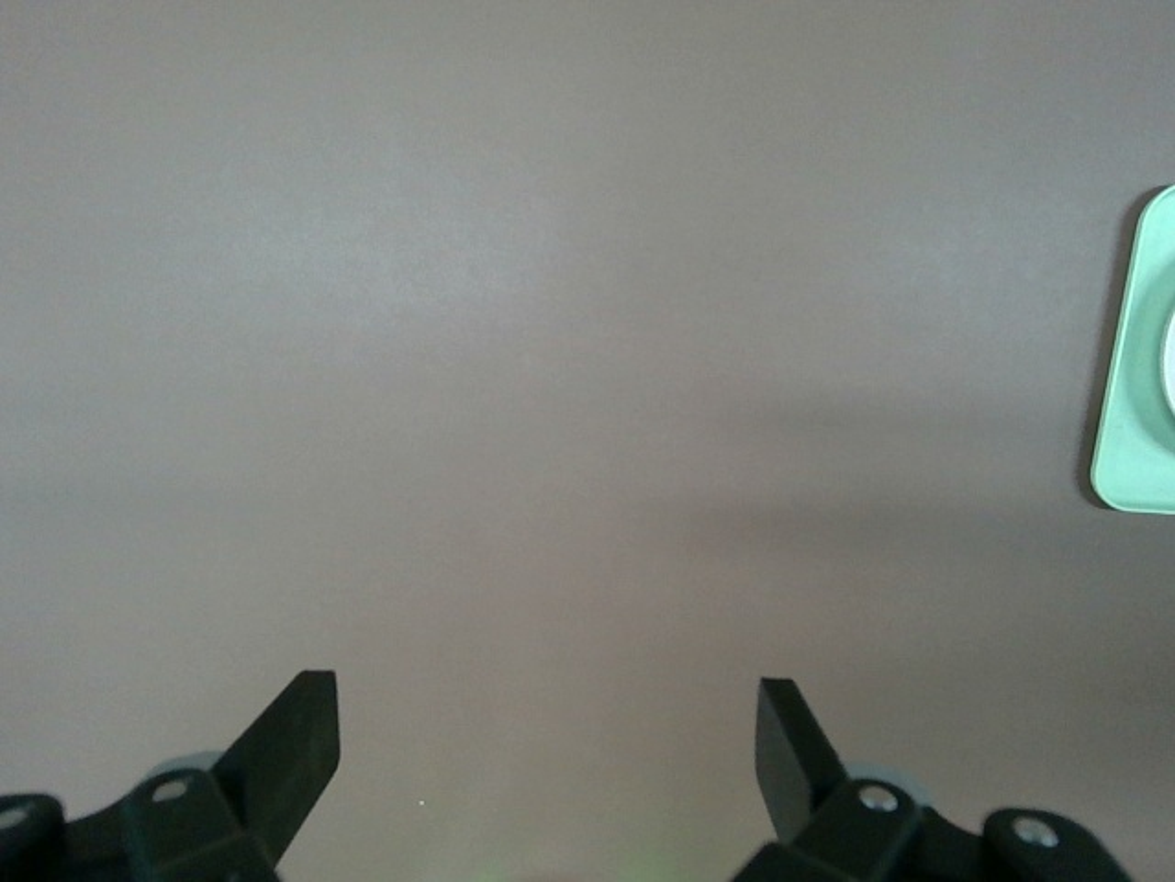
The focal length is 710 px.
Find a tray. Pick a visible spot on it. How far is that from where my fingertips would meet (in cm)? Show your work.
Where the fingertips would meet: pixel (548, 718), depth ~ 16.4 cm
Tray: pixel (1133, 366), depth ~ 58.1 cm
Forward = object depth - fingertip depth = 58.1 - 16.4 = 41.7 cm
Right of the fingertips ~ 45.5 cm
Down from the fingertips ~ -13.0 cm
Straight-line distance = sqrt(forward**2 + right**2 + down**2) = sqrt(41.7**2 + 45.5**2 + (-13.0)**2) = 63.1 cm
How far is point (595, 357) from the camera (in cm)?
60.0
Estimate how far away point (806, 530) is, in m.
0.619
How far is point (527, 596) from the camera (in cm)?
63.8
